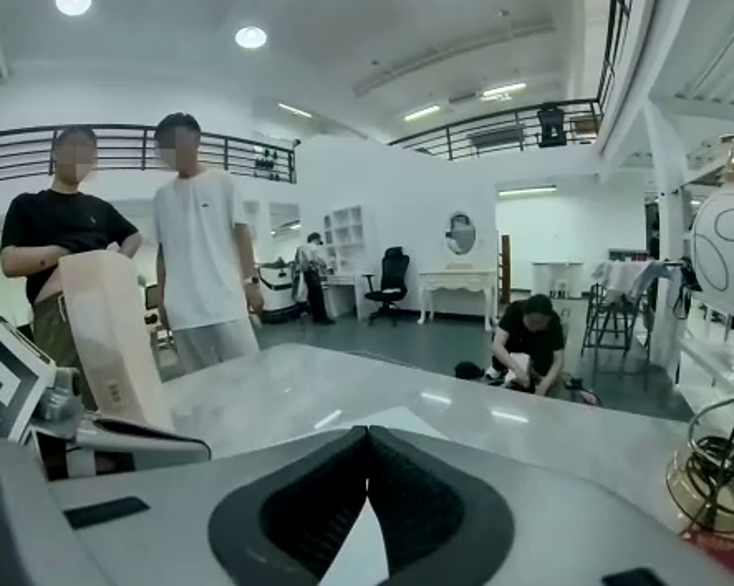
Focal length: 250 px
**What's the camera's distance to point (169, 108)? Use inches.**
Point (169, 108) has a depth from the camera of 129.8 in.

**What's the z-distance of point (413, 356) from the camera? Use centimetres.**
Measured from the camera, point (413, 356) is 243.8 cm away.

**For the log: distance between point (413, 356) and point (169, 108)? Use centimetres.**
The actual distance between point (413, 356) and point (169, 108) is close to 579.8 cm.

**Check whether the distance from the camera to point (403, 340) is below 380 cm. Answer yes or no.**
Yes

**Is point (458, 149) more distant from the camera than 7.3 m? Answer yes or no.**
No

